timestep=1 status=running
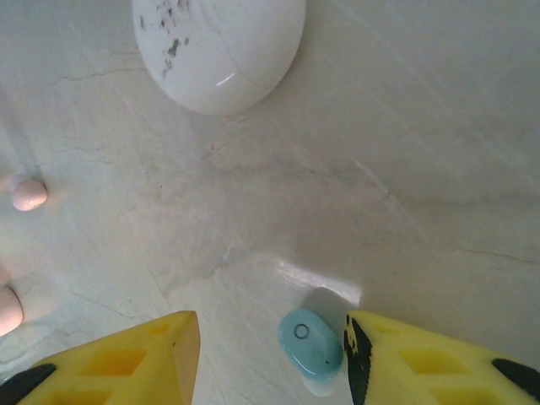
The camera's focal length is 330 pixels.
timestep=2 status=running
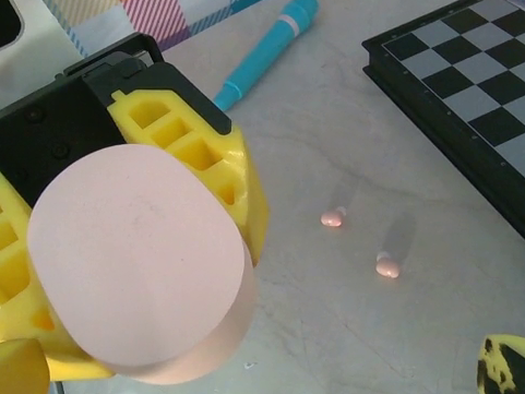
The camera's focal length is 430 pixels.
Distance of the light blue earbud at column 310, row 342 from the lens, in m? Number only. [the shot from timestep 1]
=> 0.100
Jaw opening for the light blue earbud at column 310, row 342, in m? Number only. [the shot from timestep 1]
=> 0.016
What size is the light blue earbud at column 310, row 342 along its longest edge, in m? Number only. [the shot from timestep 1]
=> 0.028
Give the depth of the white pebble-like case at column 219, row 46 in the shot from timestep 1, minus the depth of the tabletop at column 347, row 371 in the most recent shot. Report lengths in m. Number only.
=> -0.280
